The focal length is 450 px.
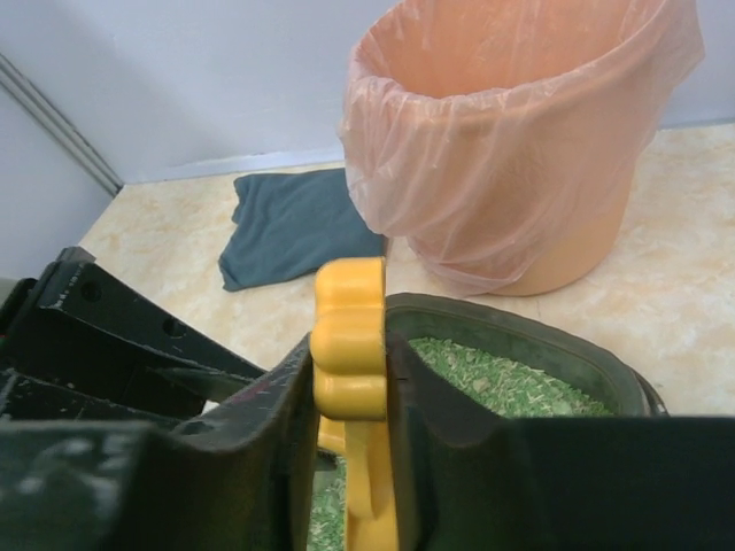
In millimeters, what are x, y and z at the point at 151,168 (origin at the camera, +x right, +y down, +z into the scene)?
(-451, -232, 933)

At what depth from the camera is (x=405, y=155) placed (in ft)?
1.058

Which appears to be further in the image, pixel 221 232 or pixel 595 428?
pixel 221 232

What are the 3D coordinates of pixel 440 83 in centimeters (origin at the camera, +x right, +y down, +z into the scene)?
(7.3, -19.7, 45.0)

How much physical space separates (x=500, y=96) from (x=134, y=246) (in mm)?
707

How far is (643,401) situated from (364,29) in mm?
531

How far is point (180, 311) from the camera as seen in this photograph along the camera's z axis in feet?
2.081

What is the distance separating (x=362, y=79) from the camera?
333 millimetres

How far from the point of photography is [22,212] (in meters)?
0.829

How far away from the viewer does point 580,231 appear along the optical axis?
1.252 ft

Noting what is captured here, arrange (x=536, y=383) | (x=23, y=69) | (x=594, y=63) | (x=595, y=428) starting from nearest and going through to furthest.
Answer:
(x=595, y=428) < (x=594, y=63) < (x=536, y=383) < (x=23, y=69)

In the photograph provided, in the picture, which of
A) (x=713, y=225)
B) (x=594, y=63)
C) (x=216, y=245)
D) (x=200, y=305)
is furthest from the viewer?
(x=216, y=245)

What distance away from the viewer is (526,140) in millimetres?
292

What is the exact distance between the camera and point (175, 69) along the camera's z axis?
0.713 meters

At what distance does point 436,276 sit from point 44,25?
746 mm

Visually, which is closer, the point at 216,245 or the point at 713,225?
the point at 713,225

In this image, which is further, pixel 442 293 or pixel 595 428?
pixel 442 293

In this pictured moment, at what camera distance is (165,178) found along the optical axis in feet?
2.974

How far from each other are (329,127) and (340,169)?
9.9 centimetres

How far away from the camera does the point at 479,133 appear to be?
29.1 cm

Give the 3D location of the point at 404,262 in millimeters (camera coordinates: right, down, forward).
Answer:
(46, -21, 552)

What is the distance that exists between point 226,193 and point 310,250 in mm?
283

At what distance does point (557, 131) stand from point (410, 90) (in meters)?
0.190
